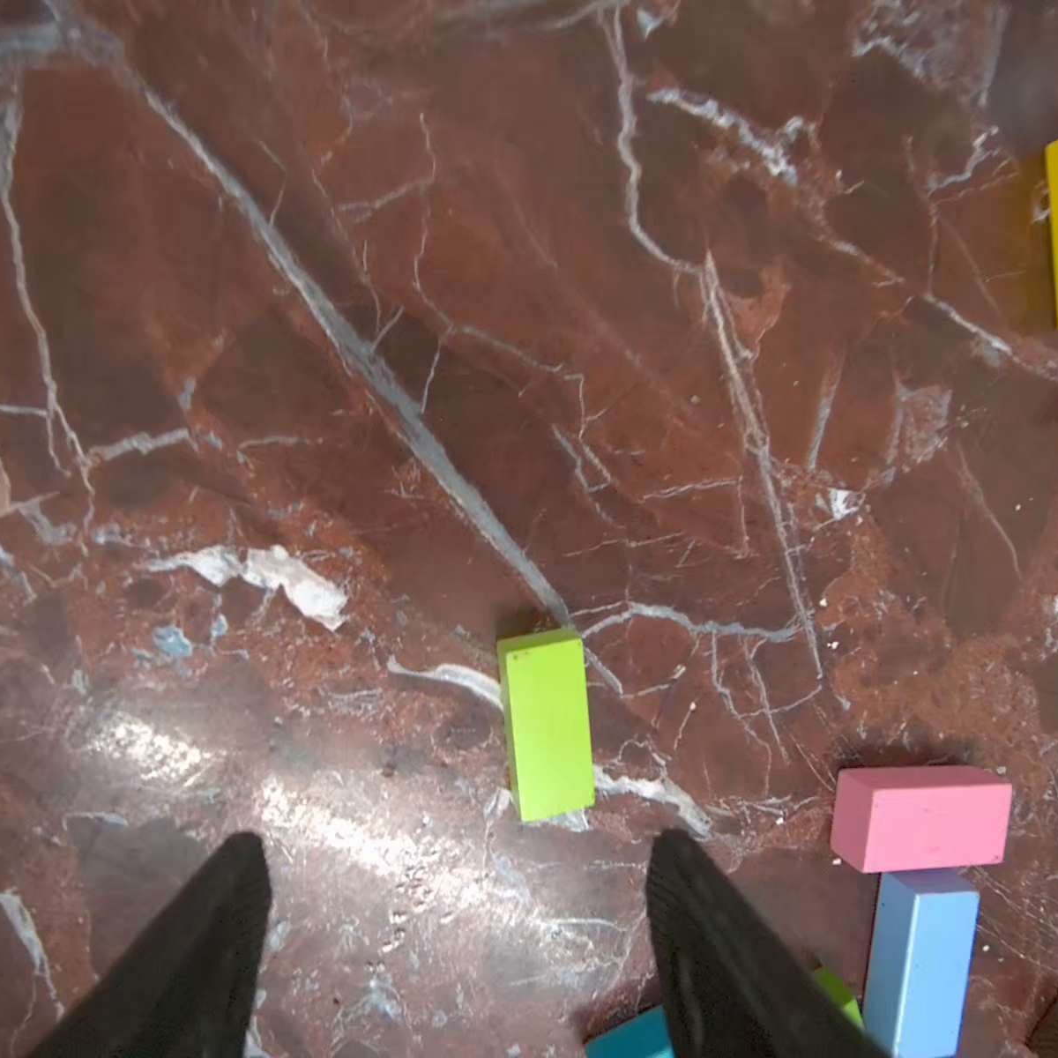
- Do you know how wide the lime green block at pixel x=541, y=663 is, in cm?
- Best guess: 2.5cm.
